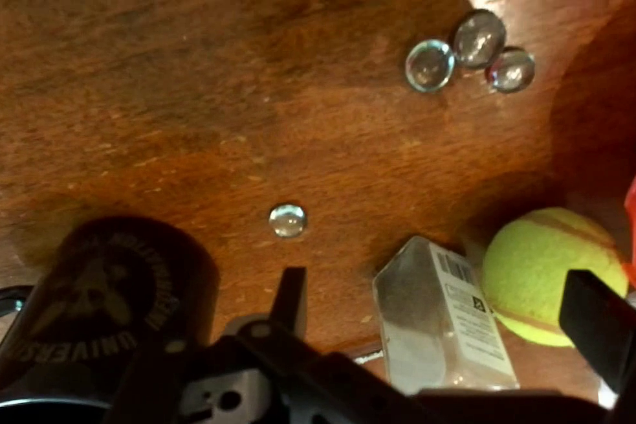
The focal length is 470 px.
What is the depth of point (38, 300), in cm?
18.7
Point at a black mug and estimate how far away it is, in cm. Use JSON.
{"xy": [112, 304], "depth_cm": 18.3}
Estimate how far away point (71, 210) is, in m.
0.222
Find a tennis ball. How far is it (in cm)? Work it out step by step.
Position in the image: (539, 274)
Endpoints: (500, 322), (601, 227)
Span in the image = √((601 - 500)² + (322 - 227)²) = 139 px
Real span ≈ 6.1 cm
Distance = focal length · real span / span in the image = 470 · 6.1 / 139 = 20.6 cm
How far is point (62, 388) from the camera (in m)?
0.155
